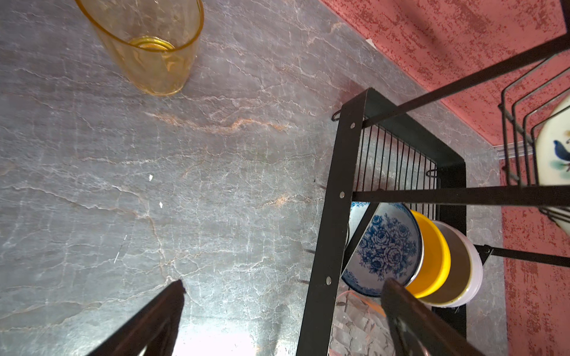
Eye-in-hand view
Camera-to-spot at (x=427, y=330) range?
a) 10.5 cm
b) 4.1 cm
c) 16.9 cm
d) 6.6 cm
d
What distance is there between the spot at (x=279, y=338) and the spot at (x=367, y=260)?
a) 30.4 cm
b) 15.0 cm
b
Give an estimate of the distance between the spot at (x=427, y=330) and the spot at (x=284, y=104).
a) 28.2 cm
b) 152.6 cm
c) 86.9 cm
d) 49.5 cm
a
